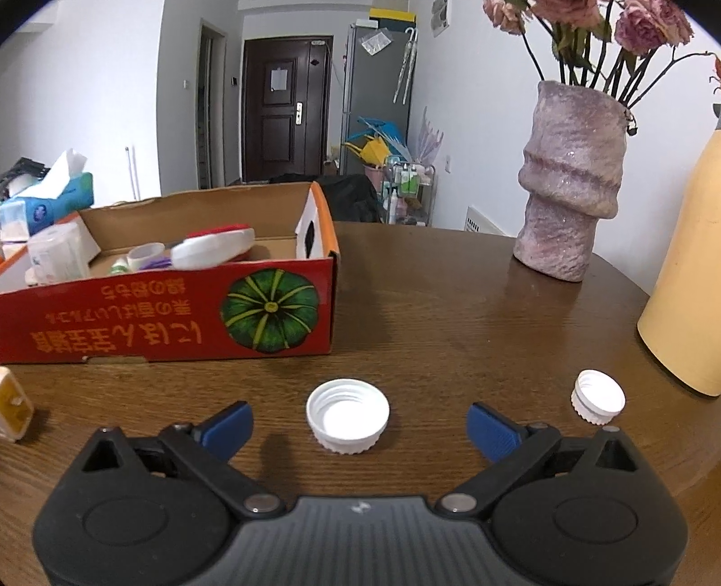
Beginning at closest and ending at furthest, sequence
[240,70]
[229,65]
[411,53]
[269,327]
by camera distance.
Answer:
[269,327], [411,53], [229,65], [240,70]

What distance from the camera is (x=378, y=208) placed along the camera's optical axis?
53.97 inches

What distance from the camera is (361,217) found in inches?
53.25

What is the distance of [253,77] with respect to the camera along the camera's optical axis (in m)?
3.34

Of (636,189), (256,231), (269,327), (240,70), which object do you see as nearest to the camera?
(269,327)

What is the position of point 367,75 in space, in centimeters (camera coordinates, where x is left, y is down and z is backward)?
(-4.4, -204.4, -218.4)

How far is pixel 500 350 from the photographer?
0.785ft

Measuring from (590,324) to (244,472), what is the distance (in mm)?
328

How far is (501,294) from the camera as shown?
0.32 meters

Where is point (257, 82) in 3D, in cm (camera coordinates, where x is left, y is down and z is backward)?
(138.2, -320.0, -339.5)

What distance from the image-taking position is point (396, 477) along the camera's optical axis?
0.15 meters

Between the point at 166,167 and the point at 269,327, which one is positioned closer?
the point at 269,327

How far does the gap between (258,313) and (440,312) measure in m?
0.15

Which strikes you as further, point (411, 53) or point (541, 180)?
point (411, 53)

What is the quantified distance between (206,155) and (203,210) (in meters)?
3.44

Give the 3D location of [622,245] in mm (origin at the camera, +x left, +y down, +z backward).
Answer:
(-514, -159, -502)

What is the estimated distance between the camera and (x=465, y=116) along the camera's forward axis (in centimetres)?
127.9

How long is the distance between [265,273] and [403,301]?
0.14 meters

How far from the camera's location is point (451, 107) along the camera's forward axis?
1.45m

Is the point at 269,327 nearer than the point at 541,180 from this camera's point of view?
Yes

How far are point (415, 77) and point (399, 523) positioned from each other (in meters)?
2.90

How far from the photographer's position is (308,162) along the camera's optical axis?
13.536ft

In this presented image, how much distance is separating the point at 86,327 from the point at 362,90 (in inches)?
112.49
